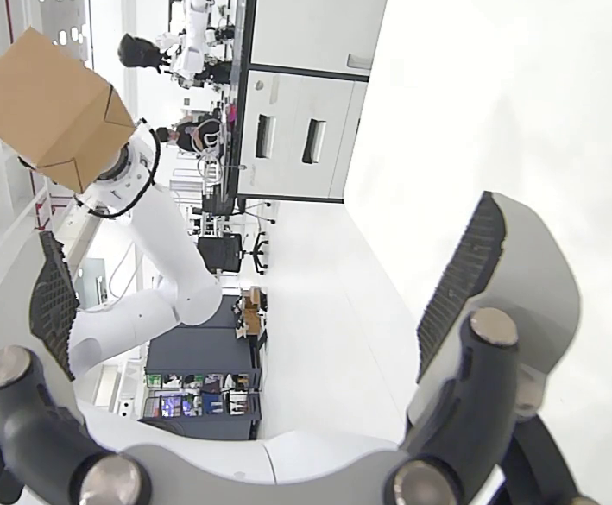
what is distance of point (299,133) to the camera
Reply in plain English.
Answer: 1061 mm from the camera.
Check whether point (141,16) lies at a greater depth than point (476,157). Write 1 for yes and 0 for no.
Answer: 1
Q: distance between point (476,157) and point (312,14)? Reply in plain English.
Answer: About 633 mm apart.
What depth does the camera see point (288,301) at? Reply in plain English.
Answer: Around 4072 mm.
